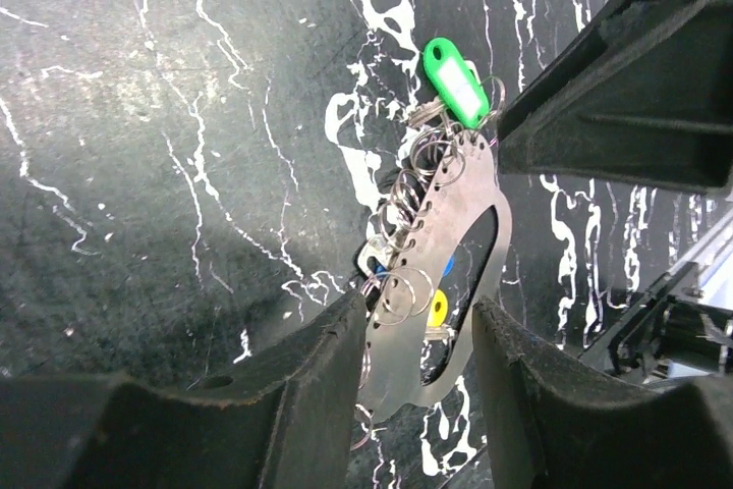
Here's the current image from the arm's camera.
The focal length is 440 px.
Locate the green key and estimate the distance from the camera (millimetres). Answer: x=455, y=82, 211mm
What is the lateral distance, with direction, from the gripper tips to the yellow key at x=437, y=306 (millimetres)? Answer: right by 9
